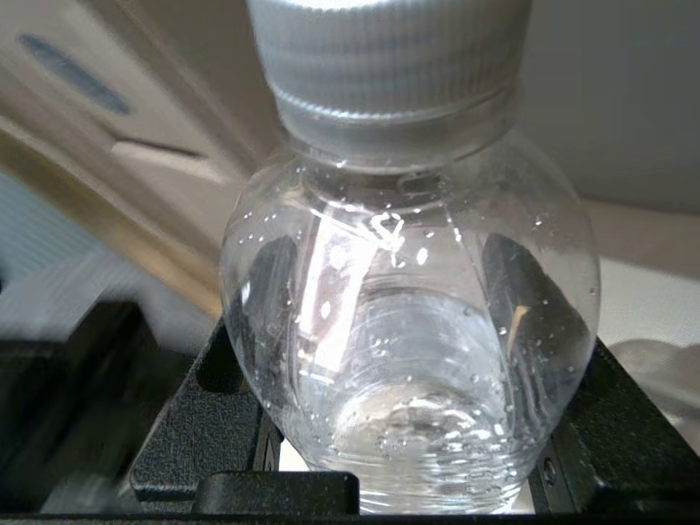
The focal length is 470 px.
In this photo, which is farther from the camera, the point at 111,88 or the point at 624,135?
the point at 111,88

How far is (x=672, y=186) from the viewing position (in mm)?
287

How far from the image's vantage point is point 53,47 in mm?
367

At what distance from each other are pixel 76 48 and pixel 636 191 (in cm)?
39.3

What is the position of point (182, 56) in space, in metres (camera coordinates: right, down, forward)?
(-0.099, -0.121, 0.278)

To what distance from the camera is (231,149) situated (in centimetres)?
32.5

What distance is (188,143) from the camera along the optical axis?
365 mm

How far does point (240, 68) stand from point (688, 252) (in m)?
0.302

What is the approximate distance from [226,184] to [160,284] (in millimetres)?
535

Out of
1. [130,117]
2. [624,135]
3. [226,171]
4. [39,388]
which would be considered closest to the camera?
[39,388]

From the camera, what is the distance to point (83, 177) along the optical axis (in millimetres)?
633

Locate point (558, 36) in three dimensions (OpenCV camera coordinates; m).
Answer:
(0.104, -0.113, 0.237)

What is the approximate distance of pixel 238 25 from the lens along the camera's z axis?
0.959 ft

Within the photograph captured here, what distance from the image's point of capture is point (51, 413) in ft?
0.483

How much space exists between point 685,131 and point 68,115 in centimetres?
63.3

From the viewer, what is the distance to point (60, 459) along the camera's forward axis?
0.486 feet

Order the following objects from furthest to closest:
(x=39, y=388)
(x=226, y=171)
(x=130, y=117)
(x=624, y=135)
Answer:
(x=130, y=117) → (x=226, y=171) → (x=624, y=135) → (x=39, y=388)

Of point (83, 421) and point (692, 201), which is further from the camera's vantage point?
point (692, 201)

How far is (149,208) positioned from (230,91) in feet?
1.522

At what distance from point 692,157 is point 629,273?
0.255 feet

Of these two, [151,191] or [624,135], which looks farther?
[151,191]

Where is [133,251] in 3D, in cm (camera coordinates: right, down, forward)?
(-36.4, -2.0, 79.6)

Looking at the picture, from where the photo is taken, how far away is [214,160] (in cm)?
35.9
